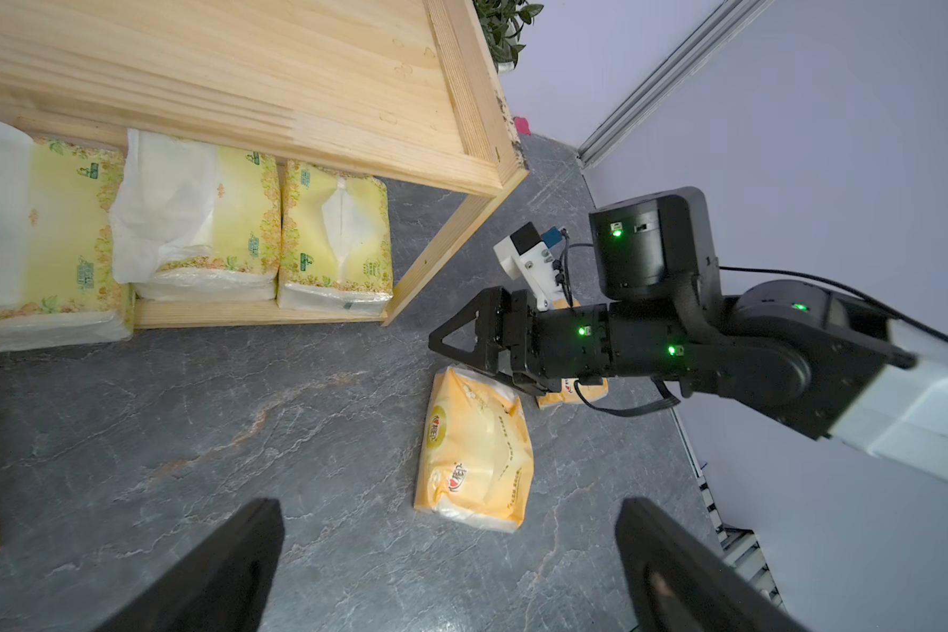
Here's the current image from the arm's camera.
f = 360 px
Question: Can you confirm the lemon-yellow tissue pack at (337, 250) lies to the right of the end effector? Return a boolean.
Answer: False

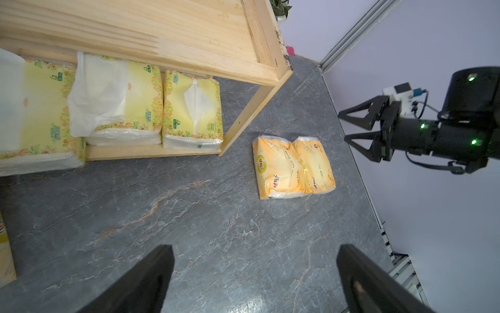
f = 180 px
Question: Can you confirm the lemon-yellow tissue pack at (191, 131) lies to the right of the end effector? Return a boolean.
Answer: False

